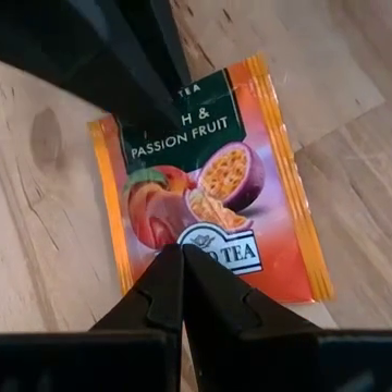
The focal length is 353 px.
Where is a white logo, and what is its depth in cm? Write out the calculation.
Location: (228, 253)
Edge pixels: (177, 241), (259, 254)
Span in the image = √((259 − 177)² + (254 − 241)²) = 83 px
Physical span ≈ 2.5 cm
Depth = focal length × physical span / span in the image = 353 × 2.5 / 83 = 10.6 cm
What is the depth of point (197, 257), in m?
0.092
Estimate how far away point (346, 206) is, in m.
0.100
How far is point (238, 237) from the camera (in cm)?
10.4
